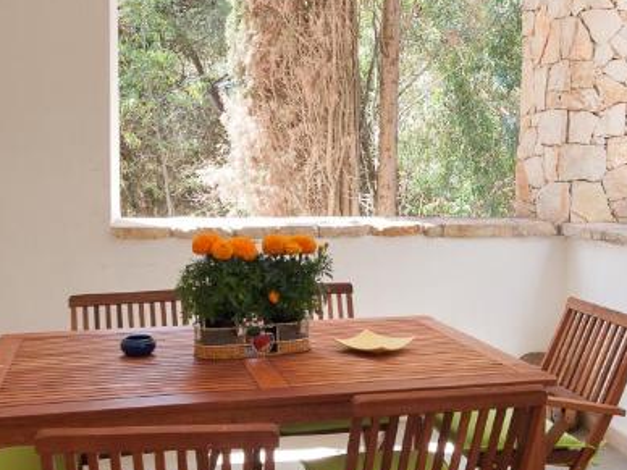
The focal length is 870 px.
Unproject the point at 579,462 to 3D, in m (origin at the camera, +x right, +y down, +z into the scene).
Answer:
(0.72, 0.62, 2.37)

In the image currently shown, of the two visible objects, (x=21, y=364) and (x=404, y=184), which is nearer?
(x=21, y=364)

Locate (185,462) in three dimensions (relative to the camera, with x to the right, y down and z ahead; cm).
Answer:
(-24, 42, 158)

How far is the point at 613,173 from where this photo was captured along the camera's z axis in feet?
14.1

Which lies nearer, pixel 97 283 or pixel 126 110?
pixel 97 283

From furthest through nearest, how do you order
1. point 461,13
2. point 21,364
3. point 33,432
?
point 461,13, point 21,364, point 33,432

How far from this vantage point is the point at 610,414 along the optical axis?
230cm

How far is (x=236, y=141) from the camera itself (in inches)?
256

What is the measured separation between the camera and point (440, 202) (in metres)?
8.50

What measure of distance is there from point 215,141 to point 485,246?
5422 millimetres

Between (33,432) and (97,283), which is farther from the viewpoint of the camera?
(97,283)

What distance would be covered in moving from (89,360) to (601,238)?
8.23 feet

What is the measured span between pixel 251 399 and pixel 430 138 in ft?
21.9

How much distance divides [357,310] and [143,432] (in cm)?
277

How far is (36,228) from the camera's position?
3.94m

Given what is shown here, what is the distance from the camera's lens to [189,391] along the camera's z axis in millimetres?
2054

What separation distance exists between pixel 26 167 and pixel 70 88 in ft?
1.35

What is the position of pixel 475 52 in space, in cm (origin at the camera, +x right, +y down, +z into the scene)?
(151, -170, 811)

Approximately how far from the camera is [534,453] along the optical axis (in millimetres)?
2178

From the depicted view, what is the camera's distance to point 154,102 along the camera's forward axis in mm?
9124

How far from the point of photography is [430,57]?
8.25m

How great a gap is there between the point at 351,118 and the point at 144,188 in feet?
10.9

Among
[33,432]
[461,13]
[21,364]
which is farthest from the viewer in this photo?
[461,13]
